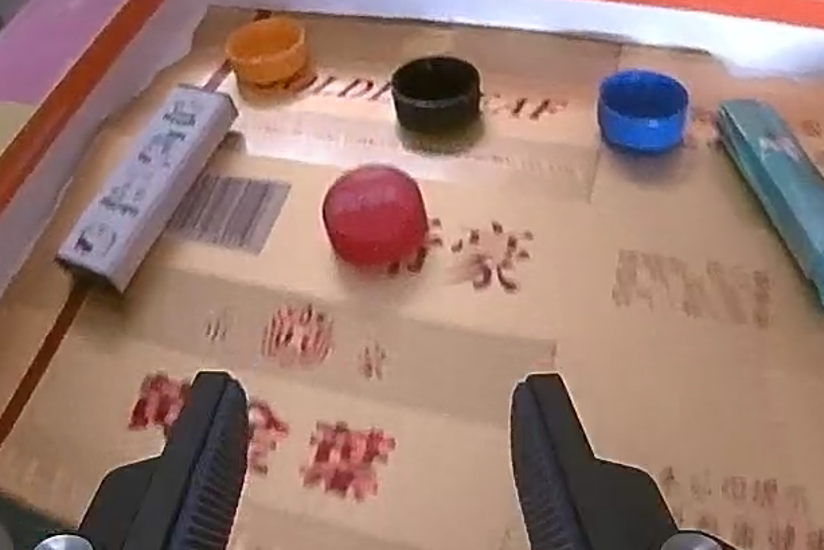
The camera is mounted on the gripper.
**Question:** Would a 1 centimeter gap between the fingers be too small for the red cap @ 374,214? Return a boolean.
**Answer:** true

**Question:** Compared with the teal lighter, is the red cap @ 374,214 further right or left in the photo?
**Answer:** left

